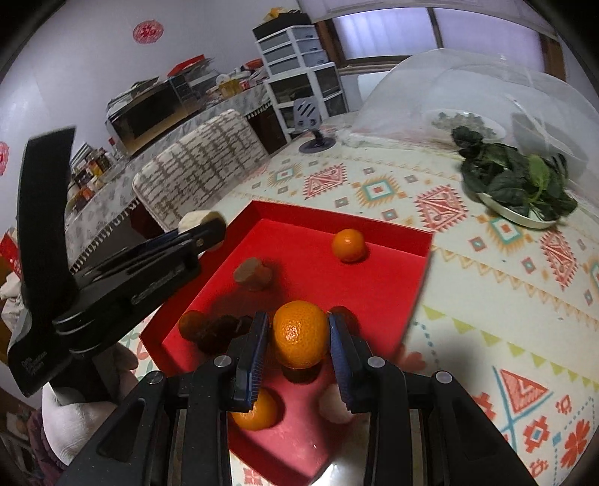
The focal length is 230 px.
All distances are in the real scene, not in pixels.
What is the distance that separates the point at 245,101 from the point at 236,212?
1.205m

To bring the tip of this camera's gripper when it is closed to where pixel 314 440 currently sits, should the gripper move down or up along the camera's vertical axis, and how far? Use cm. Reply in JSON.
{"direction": "down", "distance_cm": 9.8}

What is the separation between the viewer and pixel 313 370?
0.166 metres

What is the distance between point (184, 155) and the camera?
1.684 ft

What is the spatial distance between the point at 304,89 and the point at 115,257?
1.392 metres

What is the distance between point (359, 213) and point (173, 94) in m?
1.251

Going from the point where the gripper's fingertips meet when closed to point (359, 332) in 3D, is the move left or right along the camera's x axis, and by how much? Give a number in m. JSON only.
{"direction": "right", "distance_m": 0.051}

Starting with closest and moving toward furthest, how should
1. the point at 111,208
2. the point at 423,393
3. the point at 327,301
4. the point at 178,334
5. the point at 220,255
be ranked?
1. the point at 423,393
2. the point at 327,301
3. the point at 178,334
4. the point at 220,255
5. the point at 111,208

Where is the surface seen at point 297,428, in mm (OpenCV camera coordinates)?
(1, 128, 139)

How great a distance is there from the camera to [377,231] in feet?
0.694

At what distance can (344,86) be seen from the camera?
115.8 cm

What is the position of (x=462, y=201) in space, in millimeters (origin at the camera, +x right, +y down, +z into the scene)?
(210, -71, 228)

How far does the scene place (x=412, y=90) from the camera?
0.980 feet

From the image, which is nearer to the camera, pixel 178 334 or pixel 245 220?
pixel 178 334

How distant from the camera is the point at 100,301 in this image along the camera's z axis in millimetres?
60

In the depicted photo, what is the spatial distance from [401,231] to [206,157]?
21.88 inches

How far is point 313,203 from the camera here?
31.2cm

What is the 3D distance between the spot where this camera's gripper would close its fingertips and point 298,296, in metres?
0.089

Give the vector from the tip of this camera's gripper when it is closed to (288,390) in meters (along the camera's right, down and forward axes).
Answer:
(-0.007, 0.069, 0.032)

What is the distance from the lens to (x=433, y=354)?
14.4cm

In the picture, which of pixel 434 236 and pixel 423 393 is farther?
pixel 434 236

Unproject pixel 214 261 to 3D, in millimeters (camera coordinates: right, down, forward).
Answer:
(-100, 4, 274)

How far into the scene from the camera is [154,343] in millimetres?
220

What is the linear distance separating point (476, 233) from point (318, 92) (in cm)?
124.0

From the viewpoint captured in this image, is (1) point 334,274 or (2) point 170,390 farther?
(1) point 334,274

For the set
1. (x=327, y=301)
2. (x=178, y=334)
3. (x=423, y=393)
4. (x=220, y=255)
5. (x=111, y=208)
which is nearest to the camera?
(x=423, y=393)
